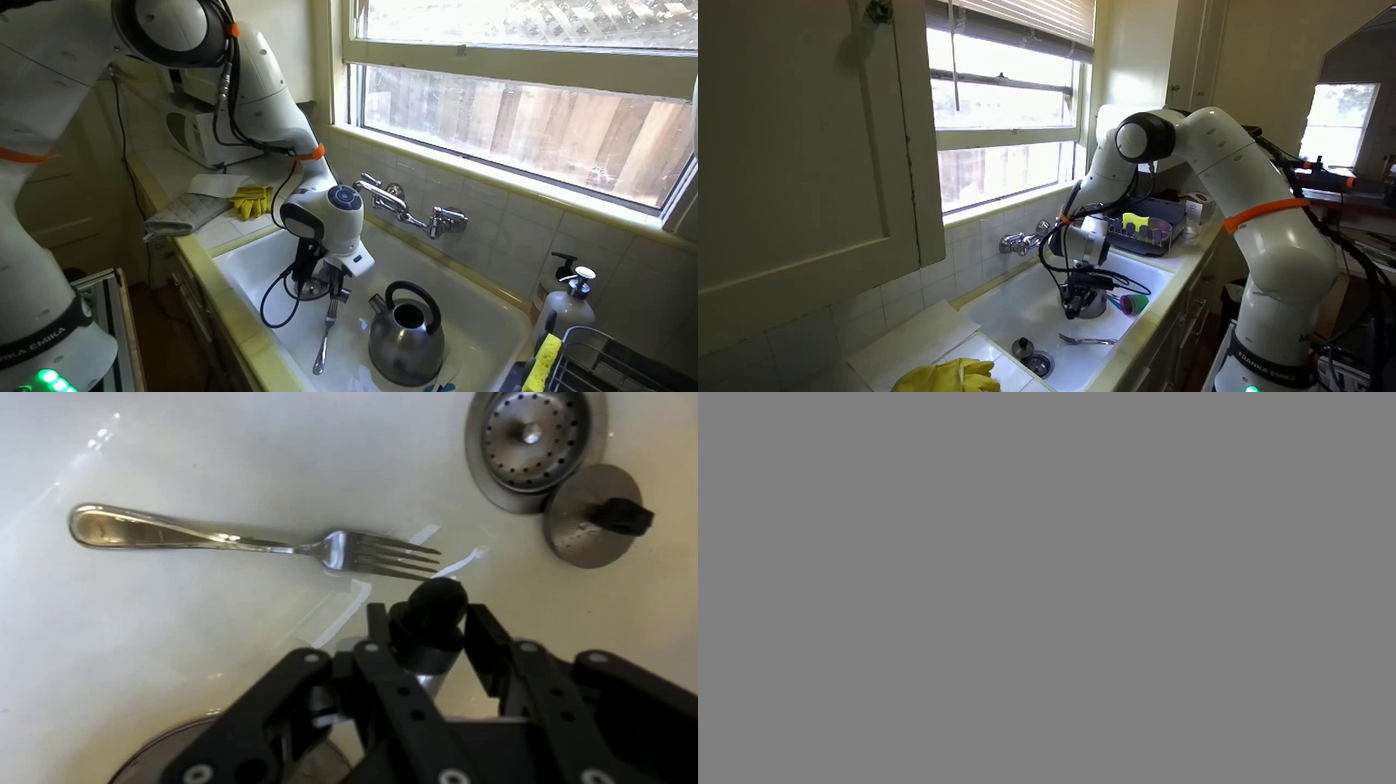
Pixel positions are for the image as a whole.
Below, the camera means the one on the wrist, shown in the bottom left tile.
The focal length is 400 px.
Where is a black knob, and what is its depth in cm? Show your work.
Location: (624, 517)
Opposite edges: (614, 532), (629, 500)
Apparent size = sqrt((629 - 614)**2 + (532 - 500)**2) = 35 px
Actual size ~ 2.2 cm
Depth = focal length * actual size / apparent size = 400 * 2.2 / 35 = 25.1 cm
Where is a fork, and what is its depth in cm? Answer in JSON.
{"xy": [246, 544], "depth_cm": 24.4}
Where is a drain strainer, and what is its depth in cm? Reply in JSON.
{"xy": [531, 441], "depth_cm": 27.8}
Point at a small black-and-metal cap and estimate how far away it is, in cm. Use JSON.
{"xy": [427, 643], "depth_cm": 16.0}
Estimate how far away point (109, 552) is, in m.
0.23
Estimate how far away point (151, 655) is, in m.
0.25
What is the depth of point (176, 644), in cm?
25.3
